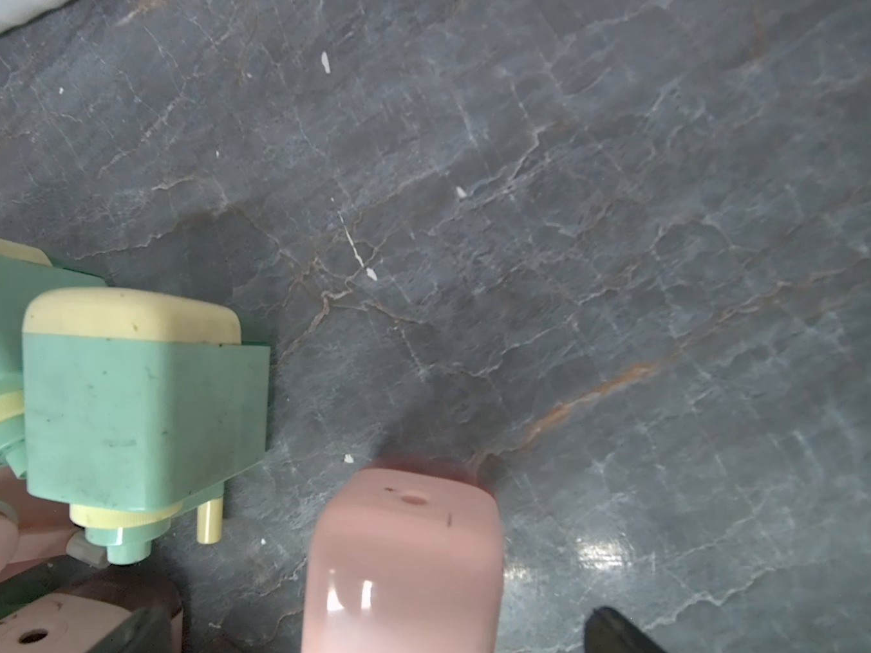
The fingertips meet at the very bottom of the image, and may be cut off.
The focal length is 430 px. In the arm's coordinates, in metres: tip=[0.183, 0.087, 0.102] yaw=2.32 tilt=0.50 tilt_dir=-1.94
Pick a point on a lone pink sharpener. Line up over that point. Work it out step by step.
Lone pink sharpener: pixel (401, 601)
Going straight down, the gripper lands at: (393, 593)
Gap right in the picture ~ 0.002 m
Gap up in the picture ~ -0.002 m
Picture right, in the arm's axes = (cos(yaw), sin(yaw)) = (cos(2.32), sin(2.32)) = (-0.681, 0.732)
Picture up, in the arm's axes = (-sin(yaw), cos(yaw)) = (-0.732, -0.681)
Move = gap right * picture right + gap up * picture up = 0.002 * (-0.681, 0.732) + (-0.002) * (-0.732, -0.681) = (0.000, 0.003) m
Goal = tip + move = (0.183, 0.087) + (0.000, 0.003) = (0.183, 0.090) m
Length of the move = sqrt(0.000**2 + 0.003**2) = 0.003 m
Already lined up (within 0.02 m)? 0.003 < 0.02, so yes
